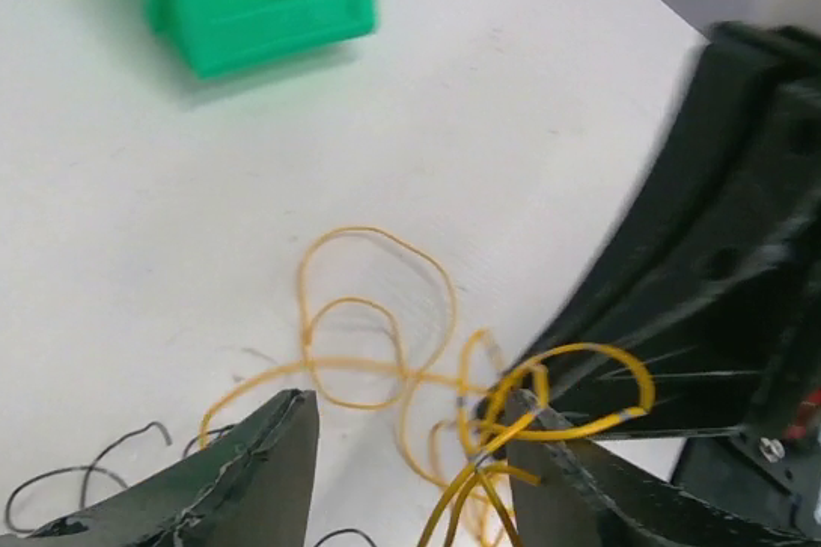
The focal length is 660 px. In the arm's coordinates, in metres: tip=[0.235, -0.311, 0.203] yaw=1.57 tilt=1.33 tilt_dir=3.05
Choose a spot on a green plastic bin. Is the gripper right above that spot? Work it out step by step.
Green plastic bin: pixel (246, 9)
Going straight down, the gripper lands at: (275, 516)
Error right in the picture ~ -0.049 m
Error up in the picture ~ 0.254 m
Picture right, in the arm's axes = (cos(yaw), sin(yaw)) = (cos(1.57), sin(1.57)) = (0.001, 1.000)
Picture up, in the arm's axes = (-sin(yaw), cos(yaw)) = (-1.000, 0.001)
Move = error right * picture right + error up * picture up = -0.049 * (0.001, 1.000) + 0.254 * (-1.000, 0.001) = (-0.254, -0.049) m
New position = tip + move = (0.235, -0.311) + (-0.254, -0.049) = (-0.019, -0.360) m
Length of the move = sqrt((-0.254)**2 + (-0.049)**2) = 0.259 m
Lined up (within 0.02 m)? 0.259 >= 0.02, so no
